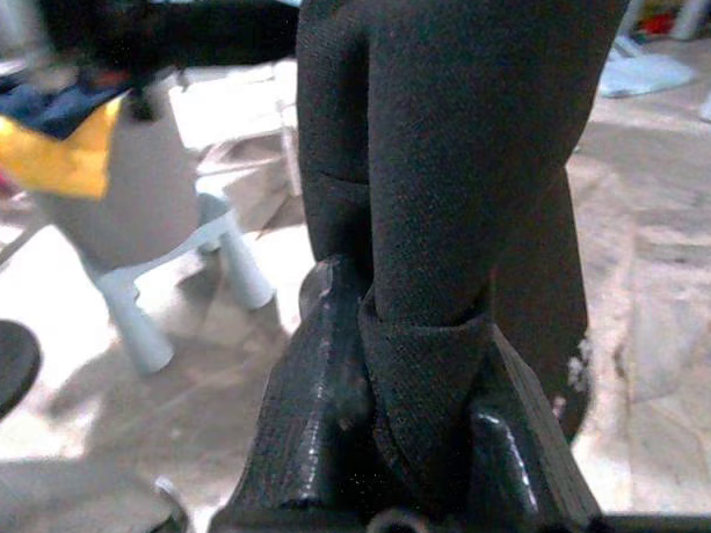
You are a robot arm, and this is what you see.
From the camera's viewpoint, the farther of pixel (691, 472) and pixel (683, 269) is pixel (683, 269).
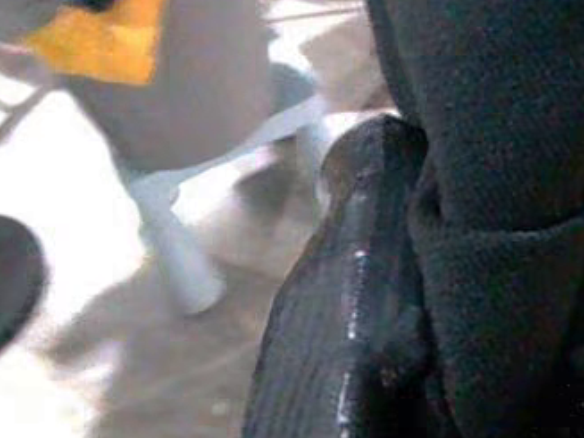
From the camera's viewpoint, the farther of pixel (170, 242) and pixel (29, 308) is pixel (29, 308).
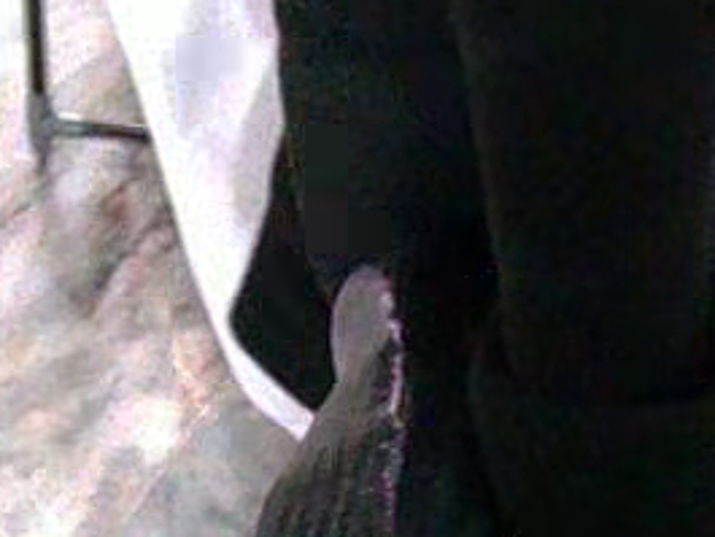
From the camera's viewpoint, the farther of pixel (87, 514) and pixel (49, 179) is pixel (49, 179).
